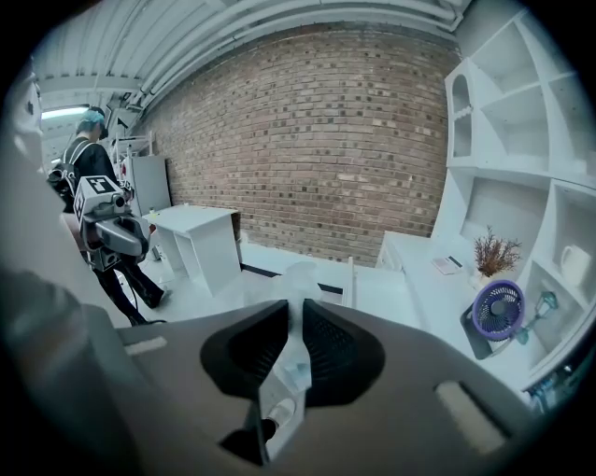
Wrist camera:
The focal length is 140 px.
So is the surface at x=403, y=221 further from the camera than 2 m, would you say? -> nope
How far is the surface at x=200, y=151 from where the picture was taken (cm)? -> approx. 126.8 cm
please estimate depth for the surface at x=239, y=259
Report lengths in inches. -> approx. 64.9 in
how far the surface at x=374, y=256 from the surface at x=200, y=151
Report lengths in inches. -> approx. 83.8 in
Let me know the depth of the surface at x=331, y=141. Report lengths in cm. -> approx. 88.7 cm
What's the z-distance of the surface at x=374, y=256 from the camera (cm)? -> approx. 113.3 cm
